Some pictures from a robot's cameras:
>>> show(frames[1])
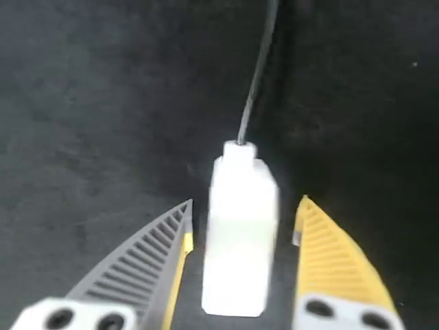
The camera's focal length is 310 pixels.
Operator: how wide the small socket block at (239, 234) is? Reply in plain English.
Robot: 25 mm or so.
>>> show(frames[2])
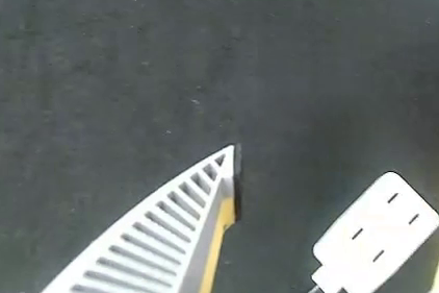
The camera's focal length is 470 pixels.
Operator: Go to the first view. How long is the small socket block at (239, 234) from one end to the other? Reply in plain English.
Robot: Probably 68 mm.
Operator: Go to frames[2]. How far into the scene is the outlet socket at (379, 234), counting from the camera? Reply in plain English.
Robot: Roughly 228 mm from the viewpoint.
